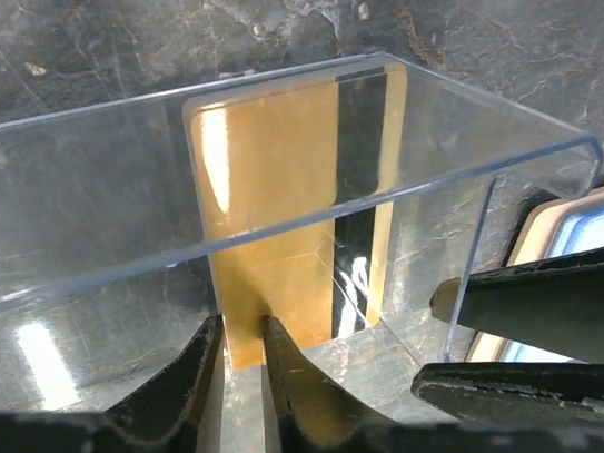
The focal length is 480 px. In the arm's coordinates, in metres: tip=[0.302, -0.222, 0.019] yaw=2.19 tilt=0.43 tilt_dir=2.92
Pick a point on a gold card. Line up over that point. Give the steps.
Gold card: pixel (271, 166)
Spot straight below the gripper: (242, 328)
Gap right in the picture ≈ 0.008 m
Gap up in the picture ≈ 0.054 m
Picture right, in the arm's axes = (cos(yaw), sin(yaw)) = (cos(2.19), sin(2.19)) = (-0.580, 0.814)
Picture up, in the arm's axes = (-sin(yaw), cos(yaw)) = (-0.814, -0.580)
Move = gap right * picture right + gap up * picture up = 0.008 * (-0.580, 0.814) + 0.054 * (-0.814, -0.580) = (-0.049, -0.025) m
Target = tip + move = (0.302, -0.222) + (-0.049, -0.025) = (0.253, -0.247) m
Length of the move = sqrt((-0.049)^2 + (-0.025)^2) = 0.055 m
Lined up before moving (within 0.02 m)? 0.055 >= 0.02, so no
